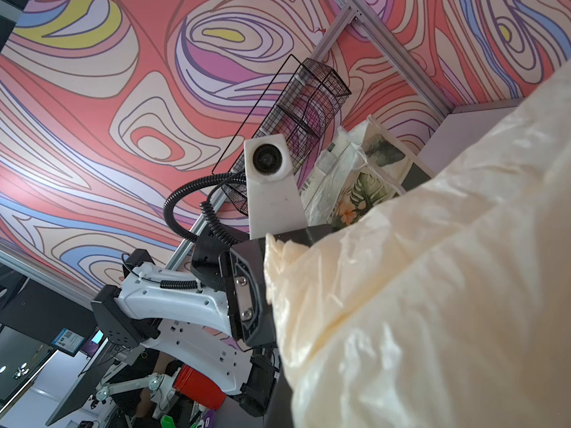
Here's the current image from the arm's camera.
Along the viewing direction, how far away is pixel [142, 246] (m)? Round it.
0.80 metres
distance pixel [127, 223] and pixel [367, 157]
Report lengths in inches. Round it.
27 inches
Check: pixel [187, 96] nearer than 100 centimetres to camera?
Yep
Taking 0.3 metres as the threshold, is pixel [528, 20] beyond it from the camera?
Yep
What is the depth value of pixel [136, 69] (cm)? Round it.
69 centimetres
